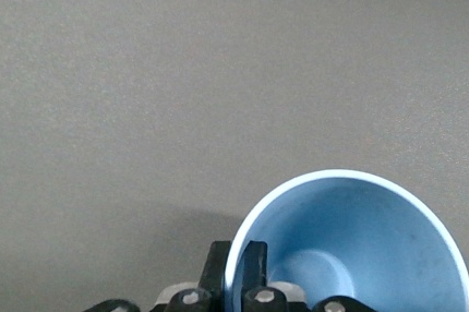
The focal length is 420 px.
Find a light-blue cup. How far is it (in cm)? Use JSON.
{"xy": [344, 232], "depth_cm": 18.9}
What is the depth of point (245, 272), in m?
0.14
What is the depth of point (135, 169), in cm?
23.9
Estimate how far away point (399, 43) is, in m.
0.26
